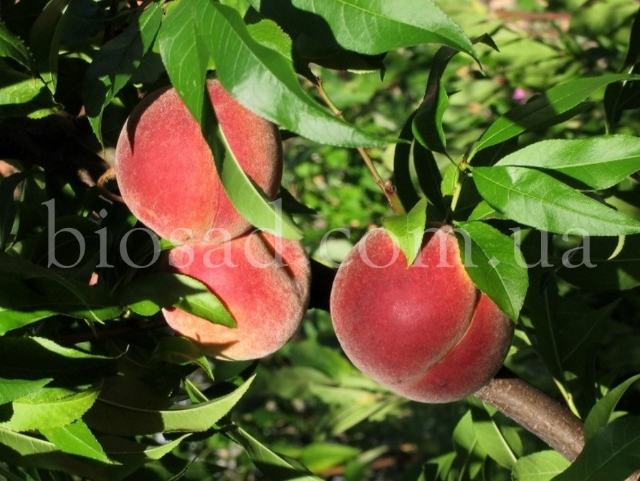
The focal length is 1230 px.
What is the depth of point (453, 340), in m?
0.493
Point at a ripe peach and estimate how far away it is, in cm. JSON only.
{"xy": [418, 318], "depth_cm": 48.7}
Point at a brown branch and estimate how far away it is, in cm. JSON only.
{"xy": [536, 413], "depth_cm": 53.2}
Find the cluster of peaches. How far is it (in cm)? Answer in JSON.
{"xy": [273, 269], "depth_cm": 49.4}
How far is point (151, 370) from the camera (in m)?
0.499
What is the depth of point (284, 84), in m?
0.392
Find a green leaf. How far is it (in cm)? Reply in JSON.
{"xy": [153, 410], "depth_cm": 49.1}
